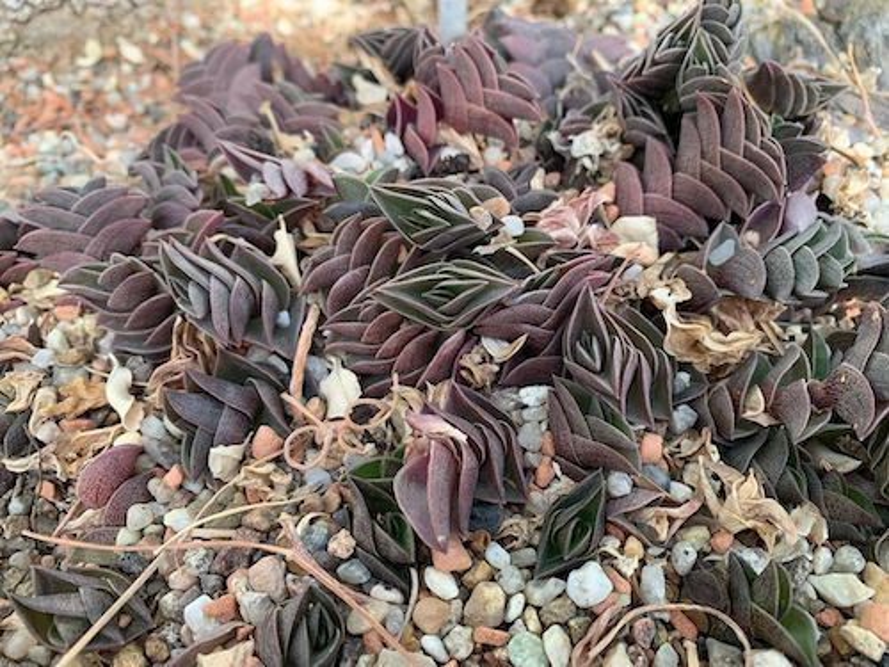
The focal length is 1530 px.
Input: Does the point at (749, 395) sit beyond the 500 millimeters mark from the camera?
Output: no
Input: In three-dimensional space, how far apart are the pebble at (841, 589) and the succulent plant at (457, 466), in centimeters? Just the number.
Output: 9.0
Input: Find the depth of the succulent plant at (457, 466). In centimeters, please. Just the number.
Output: 33.5
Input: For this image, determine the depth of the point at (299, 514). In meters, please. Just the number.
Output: 0.348
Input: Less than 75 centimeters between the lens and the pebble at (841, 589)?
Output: yes
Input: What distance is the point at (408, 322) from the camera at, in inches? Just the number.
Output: 14.2
